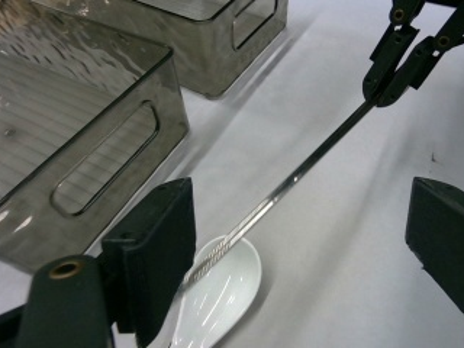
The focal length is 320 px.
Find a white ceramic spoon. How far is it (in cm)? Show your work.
Pixel: (216, 300)
Opposite edges: (199, 280), (236, 321)
Size in pixels = √((236 - 199)² + (321 - 280)²) = 55 px
Physical size ≈ 3.5 cm
Depth = focal length · physical size / size in pixels = 320 · 3.5 / 55 = 20.4 cm
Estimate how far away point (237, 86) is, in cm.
30.3
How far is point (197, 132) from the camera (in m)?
0.268
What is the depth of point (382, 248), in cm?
21.4
